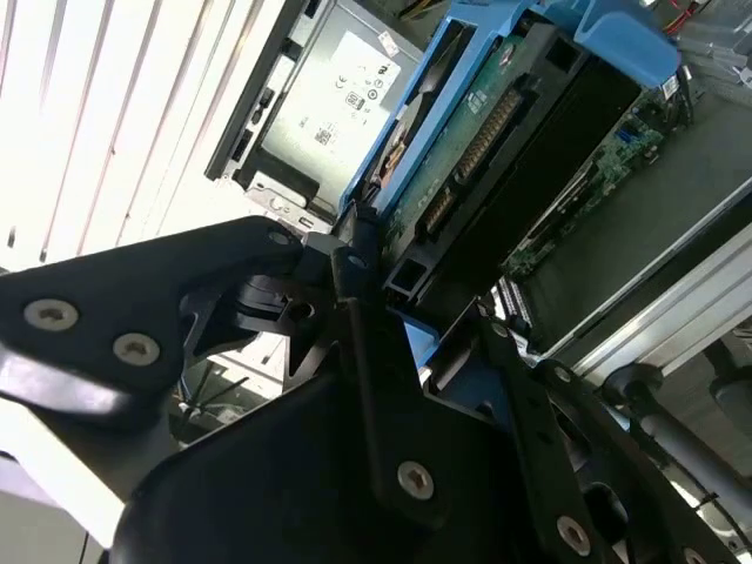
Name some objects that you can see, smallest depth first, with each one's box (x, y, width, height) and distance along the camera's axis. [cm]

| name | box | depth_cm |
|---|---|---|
| blue plastic drive caddy | [340, 0, 339, 367] | 8.9 |
| green circuit board | [384, 35, 142, 221] | 11.3 |
| green circuit board | [503, 89, 163, 191] | 46.9 |

